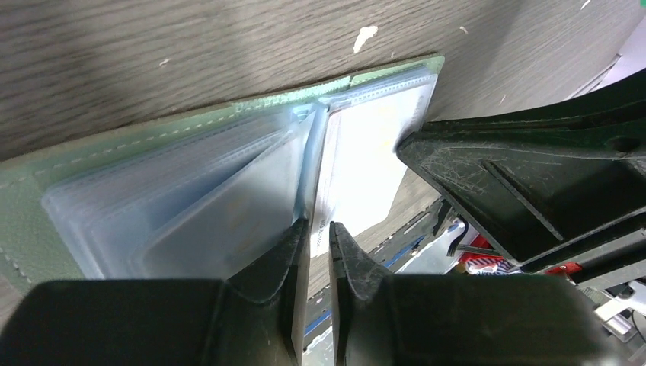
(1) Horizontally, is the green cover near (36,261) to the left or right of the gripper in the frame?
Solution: left
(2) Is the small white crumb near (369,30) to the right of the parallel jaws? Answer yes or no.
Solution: Yes
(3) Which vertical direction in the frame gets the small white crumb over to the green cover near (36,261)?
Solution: down
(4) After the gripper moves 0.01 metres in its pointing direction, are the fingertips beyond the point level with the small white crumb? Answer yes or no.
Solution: No
